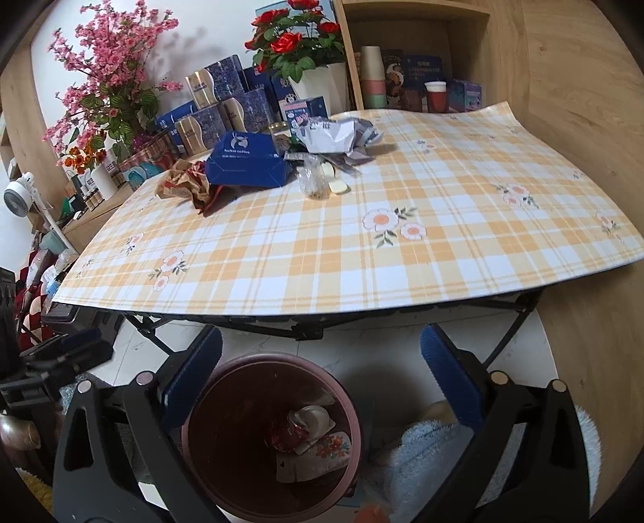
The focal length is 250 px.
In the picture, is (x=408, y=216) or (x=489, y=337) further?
(x=489, y=337)

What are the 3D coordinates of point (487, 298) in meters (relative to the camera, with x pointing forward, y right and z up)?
(0.171, 0.137, -0.034)

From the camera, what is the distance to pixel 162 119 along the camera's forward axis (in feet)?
2.732

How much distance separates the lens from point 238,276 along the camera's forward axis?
242mm

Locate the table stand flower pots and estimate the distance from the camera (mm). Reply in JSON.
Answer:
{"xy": [318, 85], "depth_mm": 546}

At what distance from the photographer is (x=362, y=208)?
0.923 feet

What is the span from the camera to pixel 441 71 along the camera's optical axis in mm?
645

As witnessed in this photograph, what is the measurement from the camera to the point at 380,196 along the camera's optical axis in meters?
0.291

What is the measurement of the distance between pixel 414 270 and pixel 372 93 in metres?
0.596

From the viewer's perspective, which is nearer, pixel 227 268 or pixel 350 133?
pixel 227 268

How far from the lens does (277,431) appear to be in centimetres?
42.7

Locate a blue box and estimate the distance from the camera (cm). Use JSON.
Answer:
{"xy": [246, 161], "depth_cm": 33.0}

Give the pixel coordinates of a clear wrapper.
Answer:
[312, 181]

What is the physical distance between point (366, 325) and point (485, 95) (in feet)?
2.718

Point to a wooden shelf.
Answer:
(419, 49)

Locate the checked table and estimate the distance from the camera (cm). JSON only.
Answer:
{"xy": [443, 250], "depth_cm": 21.3}

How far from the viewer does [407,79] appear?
2.223ft

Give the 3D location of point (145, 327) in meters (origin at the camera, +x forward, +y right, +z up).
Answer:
(0.450, -0.410, -0.161)

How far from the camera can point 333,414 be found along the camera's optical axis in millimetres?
465

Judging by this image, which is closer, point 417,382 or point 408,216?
point 408,216

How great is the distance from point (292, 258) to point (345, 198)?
0.368 feet

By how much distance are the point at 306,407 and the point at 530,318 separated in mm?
717
